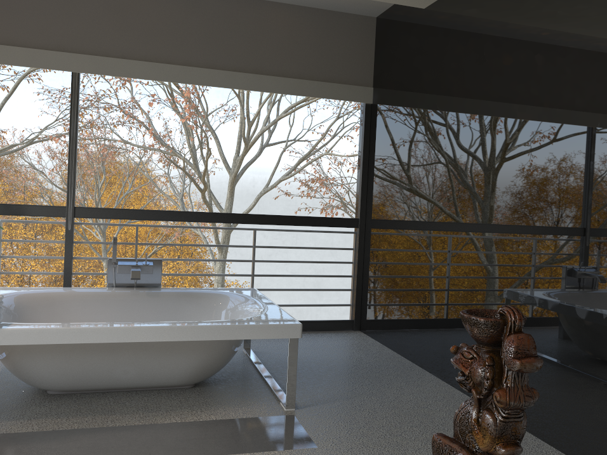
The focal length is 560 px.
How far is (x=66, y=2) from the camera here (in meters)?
4.53

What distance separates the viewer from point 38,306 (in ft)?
12.7

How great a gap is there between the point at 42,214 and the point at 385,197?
2.88m

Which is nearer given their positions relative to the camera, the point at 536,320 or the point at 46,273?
the point at 536,320

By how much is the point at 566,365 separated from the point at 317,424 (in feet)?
4.36

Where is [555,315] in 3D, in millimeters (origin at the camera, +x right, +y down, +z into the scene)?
(1316, 458, 2954)

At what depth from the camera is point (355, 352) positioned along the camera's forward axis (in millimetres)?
4639

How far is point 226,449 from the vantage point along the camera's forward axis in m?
2.73

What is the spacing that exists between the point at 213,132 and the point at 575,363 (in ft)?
53.8

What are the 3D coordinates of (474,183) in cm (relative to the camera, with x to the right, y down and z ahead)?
(112, -29, 368)

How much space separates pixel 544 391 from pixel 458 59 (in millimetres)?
2238

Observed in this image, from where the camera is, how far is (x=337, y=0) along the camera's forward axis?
194 inches

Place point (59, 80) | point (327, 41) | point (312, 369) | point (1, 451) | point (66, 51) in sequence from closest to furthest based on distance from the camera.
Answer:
point (1, 451)
point (312, 369)
point (66, 51)
point (327, 41)
point (59, 80)

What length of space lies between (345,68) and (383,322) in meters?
2.36

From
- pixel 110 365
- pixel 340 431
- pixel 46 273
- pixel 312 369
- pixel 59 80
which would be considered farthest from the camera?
pixel 46 273

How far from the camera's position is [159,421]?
9.97 feet

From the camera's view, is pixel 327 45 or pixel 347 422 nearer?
pixel 347 422

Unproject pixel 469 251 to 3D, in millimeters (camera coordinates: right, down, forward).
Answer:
(1095, 159, 3718)

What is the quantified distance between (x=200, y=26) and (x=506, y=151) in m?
2.87

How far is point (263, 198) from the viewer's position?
6.92 m

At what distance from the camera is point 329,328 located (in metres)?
5.37

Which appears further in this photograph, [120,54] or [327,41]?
[327,41]

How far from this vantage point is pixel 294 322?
3293 millimetres
